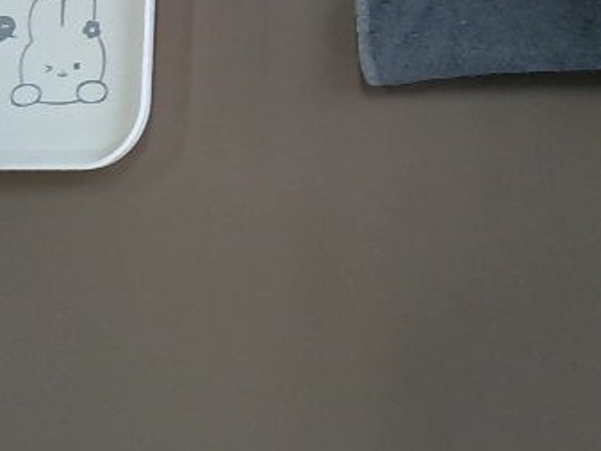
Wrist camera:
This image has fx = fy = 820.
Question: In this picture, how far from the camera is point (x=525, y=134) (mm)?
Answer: 349 millimeters

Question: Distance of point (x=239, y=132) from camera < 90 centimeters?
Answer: yes

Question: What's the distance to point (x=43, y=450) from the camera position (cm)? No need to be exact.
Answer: 41 centimeters

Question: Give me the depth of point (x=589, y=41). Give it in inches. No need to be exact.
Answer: 13 inches

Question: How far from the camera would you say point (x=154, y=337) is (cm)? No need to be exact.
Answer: 40 centimeters

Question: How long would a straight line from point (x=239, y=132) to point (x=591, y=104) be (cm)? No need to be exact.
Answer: 16 centimeters

